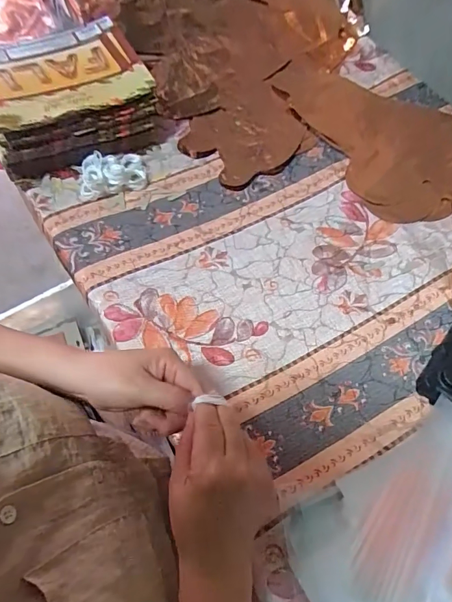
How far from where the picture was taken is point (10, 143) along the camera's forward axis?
0.49 m

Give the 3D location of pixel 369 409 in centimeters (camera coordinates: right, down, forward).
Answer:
(14.8, 11.3, 38.4)

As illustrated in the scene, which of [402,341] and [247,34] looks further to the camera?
[247,34]

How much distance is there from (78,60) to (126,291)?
325 millimetres

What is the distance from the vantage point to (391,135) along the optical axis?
1.967 feet

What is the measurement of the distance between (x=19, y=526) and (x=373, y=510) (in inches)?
10.68

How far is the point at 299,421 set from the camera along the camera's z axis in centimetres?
37.8

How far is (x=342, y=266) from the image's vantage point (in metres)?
0.49

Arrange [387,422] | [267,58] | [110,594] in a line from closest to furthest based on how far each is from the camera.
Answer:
[110,594], [387,422], [267,58]

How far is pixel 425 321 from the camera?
1.448 ft

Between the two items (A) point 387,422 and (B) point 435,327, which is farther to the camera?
(B) point 435,327

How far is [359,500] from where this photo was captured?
12.46 inches

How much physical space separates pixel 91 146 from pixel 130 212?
0.10 meters

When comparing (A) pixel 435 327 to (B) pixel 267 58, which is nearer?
(A) pixel 435 327

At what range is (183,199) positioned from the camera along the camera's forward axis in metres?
0.54

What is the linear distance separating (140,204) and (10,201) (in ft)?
3.53

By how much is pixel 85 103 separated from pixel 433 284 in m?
0.47

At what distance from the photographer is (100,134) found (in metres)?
0.54

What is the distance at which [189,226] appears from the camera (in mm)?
514

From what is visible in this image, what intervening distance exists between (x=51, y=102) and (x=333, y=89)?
405 millimetres

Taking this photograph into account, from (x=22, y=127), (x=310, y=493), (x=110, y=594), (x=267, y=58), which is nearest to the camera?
(x=110, y=594)

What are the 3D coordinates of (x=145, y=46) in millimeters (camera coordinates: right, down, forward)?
(-117, -363, 650)

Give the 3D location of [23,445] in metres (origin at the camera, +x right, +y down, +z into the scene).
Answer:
(-0.134, 0.097, 0.249)
